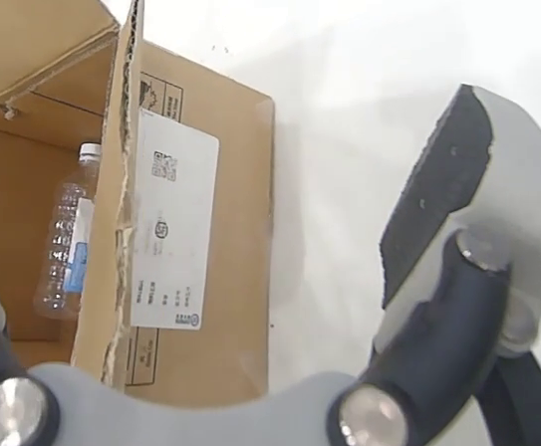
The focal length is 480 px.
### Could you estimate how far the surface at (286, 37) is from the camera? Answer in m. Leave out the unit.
0.403

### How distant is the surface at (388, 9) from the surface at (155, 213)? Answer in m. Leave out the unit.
0.224

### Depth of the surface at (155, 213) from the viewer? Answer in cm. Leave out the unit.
29.9

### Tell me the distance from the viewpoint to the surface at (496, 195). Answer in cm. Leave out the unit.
8.6

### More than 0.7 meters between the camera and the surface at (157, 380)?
no

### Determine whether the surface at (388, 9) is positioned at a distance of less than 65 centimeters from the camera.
yes

